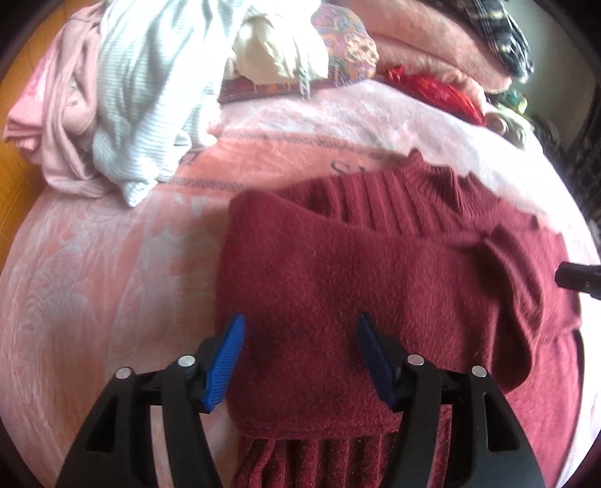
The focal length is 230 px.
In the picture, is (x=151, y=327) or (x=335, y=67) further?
(x=335, y=67)

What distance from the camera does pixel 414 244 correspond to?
17.7cm

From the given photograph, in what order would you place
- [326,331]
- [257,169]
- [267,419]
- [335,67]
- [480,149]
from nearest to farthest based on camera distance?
[267,419] < [326,331] < [257,169] < [335,67] < [480,149]

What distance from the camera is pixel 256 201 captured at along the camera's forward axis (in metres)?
0.179

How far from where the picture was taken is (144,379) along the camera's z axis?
0.208 feet

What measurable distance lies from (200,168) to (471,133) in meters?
0.553

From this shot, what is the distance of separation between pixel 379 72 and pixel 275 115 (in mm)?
425

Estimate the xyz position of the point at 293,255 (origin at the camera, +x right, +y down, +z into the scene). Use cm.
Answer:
(-0.4, 0.0, 16.2)

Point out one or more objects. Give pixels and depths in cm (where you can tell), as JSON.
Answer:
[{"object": "thick folded pink blanket", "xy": [431, 41]}, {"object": "white ribbed garment", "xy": [150, 94], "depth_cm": 16.4}, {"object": "dark red knitted sweater", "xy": [375, 270], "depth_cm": 16.0}, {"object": "pink patterned blanket", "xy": [94, 282]}, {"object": "patterned multicoloured cloth", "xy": [346, 45]}]

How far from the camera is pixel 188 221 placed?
21.6cm

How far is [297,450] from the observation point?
11.1 cm

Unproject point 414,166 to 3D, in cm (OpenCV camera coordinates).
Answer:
(14.0, -10.8, 24.1)

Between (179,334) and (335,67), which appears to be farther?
(335,67)

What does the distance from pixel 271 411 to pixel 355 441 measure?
6.4 centimetres

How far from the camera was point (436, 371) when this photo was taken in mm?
64

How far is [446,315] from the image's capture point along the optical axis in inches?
5.86

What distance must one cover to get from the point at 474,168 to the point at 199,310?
1.438 feet

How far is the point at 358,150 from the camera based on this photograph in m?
0.272
